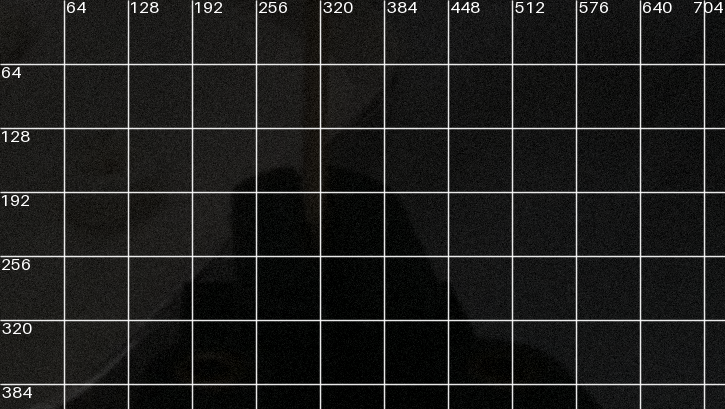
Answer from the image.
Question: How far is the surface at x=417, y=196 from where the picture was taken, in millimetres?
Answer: about 197 millimetres

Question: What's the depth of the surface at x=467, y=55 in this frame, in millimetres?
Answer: about 236 millimetres

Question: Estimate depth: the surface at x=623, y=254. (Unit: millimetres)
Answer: about 199 millimetres

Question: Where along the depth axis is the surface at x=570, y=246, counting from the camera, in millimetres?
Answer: about 198 millimetres

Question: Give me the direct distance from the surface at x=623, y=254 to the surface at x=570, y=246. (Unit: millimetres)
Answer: about 12 millimetres

